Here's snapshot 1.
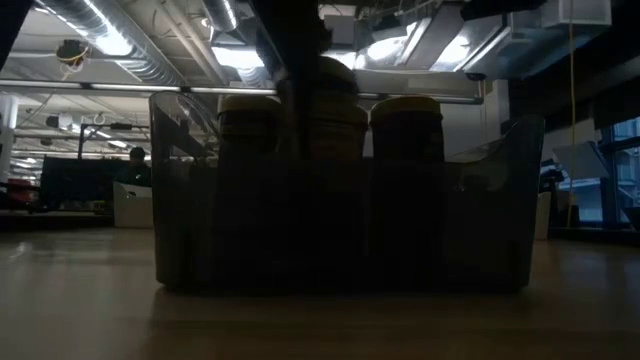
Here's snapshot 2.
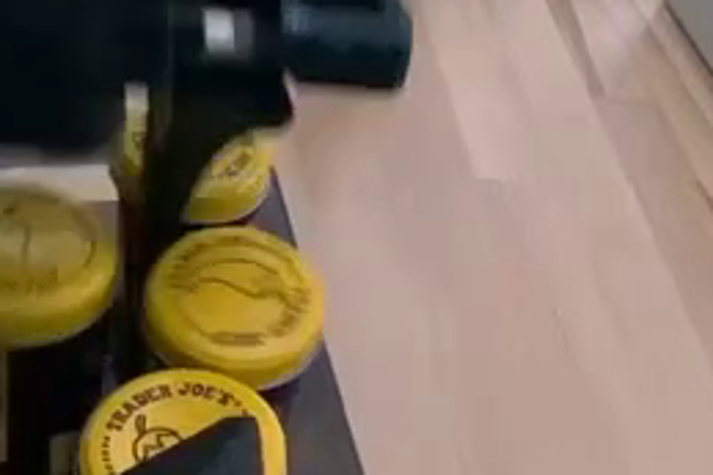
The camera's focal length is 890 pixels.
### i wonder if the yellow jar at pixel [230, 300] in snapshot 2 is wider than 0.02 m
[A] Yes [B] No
A

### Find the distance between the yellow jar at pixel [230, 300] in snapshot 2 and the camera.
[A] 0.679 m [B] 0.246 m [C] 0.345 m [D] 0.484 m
B

